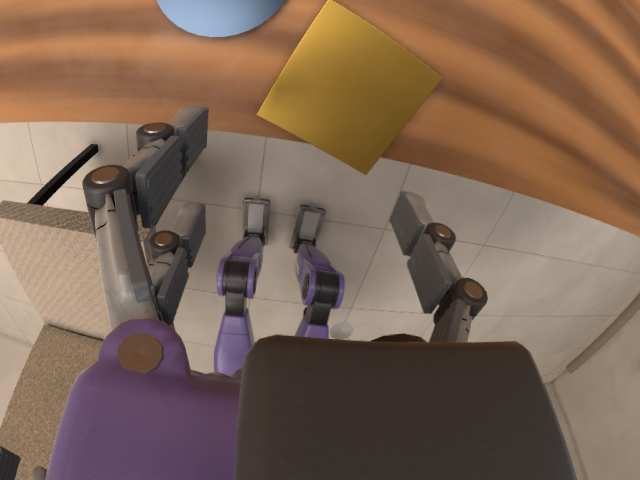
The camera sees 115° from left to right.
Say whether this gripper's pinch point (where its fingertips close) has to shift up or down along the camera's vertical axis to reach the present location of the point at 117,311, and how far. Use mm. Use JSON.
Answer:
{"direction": "down", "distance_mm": 32}

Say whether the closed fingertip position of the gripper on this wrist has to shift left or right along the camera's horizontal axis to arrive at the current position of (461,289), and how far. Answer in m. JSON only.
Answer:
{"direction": "right", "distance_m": 0.061}

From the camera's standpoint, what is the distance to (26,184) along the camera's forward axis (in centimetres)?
99.4

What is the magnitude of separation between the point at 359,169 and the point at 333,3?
11.7cm

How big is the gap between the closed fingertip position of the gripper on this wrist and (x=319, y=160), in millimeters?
930

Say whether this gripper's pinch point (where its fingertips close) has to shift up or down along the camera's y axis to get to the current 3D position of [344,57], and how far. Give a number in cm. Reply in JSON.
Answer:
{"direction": "up", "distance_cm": 9.4}

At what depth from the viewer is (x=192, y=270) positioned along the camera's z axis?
1.352m

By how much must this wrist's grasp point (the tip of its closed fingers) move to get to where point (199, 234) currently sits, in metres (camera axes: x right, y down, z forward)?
(-0.055, 0.015, 0.008)

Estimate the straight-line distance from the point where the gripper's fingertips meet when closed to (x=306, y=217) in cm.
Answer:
101.0

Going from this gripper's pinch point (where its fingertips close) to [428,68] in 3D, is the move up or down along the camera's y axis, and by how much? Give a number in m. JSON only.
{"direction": "up", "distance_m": 0.093}

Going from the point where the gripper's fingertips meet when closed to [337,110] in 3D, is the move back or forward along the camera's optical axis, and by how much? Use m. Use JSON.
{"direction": "forward", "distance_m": 0.044}

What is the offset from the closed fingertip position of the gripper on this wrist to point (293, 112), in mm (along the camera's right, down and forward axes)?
(-9, -65, 44)

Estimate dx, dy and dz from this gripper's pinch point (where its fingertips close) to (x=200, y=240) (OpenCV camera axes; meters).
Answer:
(-0.056, 0.018, 0.011)

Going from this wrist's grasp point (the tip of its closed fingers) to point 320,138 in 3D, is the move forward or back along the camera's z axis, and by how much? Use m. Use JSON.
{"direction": "forward", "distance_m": 0.057}

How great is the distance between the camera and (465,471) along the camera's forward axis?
0.059ft

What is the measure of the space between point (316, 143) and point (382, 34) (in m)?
0.086

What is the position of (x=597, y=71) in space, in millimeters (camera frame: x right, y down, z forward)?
(230, -139, 167)

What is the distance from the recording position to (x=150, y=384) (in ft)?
0.124

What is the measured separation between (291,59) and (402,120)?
0.084 metres

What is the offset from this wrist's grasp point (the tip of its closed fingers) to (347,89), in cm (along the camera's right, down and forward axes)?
(2.6, -7.8, 3.5)
